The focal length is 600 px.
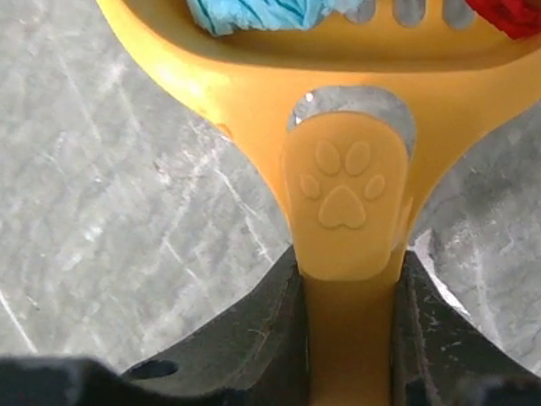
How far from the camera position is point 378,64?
110 mm

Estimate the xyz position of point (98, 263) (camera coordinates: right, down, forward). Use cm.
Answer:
(-6.1, 2.2, 23.4)

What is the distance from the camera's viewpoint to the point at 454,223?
0.640 feet

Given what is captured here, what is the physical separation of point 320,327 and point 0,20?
0.526ft

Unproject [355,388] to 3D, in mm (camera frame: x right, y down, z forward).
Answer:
(17, 37, 121)

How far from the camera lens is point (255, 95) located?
111 millimetres

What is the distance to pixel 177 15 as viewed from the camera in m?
0.116

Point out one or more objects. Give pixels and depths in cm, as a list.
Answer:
- yellow scoop (353, 75): 10.7 cm

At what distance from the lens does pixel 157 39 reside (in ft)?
0.365

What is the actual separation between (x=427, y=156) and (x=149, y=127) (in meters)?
0.126

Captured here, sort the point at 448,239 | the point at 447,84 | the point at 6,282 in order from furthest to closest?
1. the point at 6,282
2. the point at 448,239
3. the point at 447,84

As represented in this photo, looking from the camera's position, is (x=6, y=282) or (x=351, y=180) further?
(x=6, y=282)

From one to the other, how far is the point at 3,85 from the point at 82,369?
19.9 cm

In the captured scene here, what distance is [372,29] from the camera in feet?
0.370

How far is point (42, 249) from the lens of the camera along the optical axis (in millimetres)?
238

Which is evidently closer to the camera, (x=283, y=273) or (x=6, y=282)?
(x=283, y=273)

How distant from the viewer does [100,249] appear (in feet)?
0.761

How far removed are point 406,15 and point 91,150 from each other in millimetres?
140
